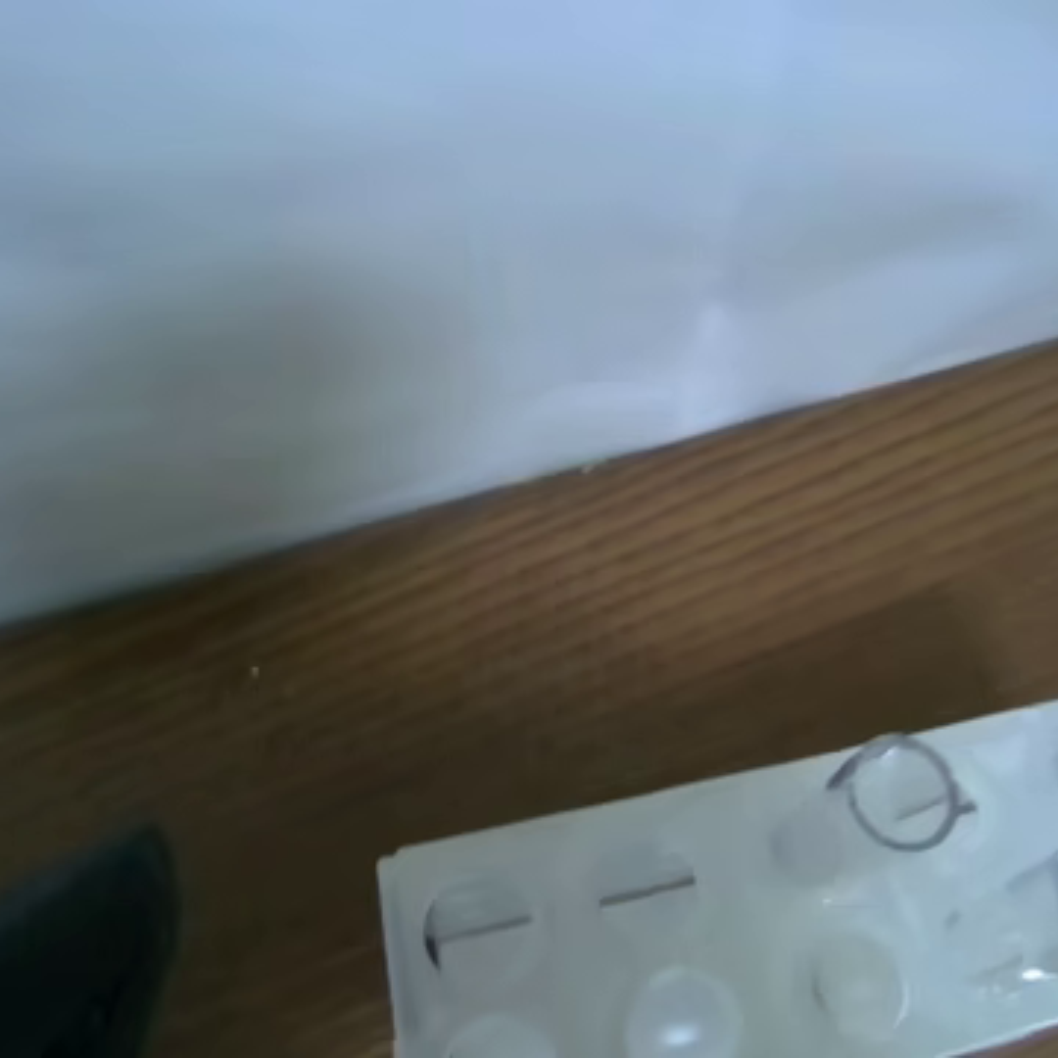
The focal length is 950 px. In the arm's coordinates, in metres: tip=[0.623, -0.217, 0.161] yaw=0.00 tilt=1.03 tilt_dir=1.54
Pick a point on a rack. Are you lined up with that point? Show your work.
Rack: at (889, 912)
Going straight down, the gripper lands at: (612, 979)
Offset right in the picture ≈ 0.048 m
Offset up in the picture ≈ 0.013 m
Picture right, in the arm's axes = (cos(yaw), sin(yaw)) = (cos(0.00), sin(0.00)) = (1.000, 0.000)
Picture up, in the arm's axes = (-sin(yaw), cos(yaw)) = (0.000, 1.000)
Move = offset right × picture right + offset up × picture up = 0.048 × (1.000, 0.000) + 0.013 × (0.000, 1.000) = (0.048, 0.013) m
New position = tip + move = (0.623, -0.217) + (0.048, 0.013) = (0.671, -0.204) m
Distance to move = √(0.048² + 0.013²) = 0.050 m
Lined up (within 0.02 m)? 0.050 ≥ 0.02, so no
